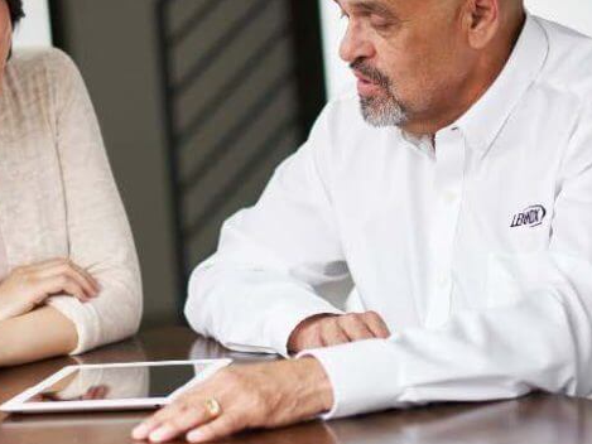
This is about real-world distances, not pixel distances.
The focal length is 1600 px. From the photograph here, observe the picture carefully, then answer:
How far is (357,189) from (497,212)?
0.83ft

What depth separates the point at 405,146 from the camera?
2.21 m

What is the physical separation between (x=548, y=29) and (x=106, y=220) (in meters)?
0.71

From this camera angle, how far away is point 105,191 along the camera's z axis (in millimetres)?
2418

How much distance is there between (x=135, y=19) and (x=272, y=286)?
1882mm

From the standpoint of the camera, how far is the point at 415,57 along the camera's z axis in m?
2.09

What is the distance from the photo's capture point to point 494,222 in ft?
6.83

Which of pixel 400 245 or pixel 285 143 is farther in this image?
pixel 285 143

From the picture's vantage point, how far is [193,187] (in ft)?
13.1

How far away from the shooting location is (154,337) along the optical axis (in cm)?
226

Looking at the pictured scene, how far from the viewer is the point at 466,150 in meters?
2.13

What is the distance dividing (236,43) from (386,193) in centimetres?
192

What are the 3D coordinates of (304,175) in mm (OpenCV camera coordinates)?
(13, -67, 2338)

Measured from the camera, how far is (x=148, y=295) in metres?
3.93

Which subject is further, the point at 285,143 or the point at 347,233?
the point at 285,143

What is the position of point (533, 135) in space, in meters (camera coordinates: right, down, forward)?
(0.30, -0.11, 2.05)

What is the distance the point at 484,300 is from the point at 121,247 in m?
0.58

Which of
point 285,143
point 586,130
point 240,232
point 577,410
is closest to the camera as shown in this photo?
point 577,410

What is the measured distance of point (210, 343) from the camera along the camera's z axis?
2.12 meters

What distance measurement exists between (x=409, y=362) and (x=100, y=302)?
2.37ft

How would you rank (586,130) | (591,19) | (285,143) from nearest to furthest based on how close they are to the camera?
(586,130)
(591,19)
(285,143)

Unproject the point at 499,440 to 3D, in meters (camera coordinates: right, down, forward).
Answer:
(0.18, 0.20, 1.45)

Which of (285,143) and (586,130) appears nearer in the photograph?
(586,130)
